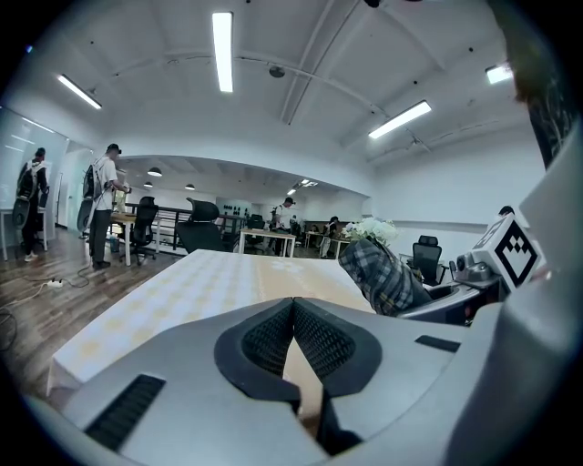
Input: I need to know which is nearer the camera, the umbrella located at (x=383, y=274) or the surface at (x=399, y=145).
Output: umbrella located at (x=383, y=274)
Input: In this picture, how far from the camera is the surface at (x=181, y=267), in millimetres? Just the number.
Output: 461
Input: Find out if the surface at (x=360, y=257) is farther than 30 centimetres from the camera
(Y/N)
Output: N
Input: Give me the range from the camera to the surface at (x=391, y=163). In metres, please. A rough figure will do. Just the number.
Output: 3.41
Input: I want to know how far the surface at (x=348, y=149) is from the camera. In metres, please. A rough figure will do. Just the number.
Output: 3.60
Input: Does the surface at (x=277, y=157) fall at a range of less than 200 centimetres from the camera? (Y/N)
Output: N
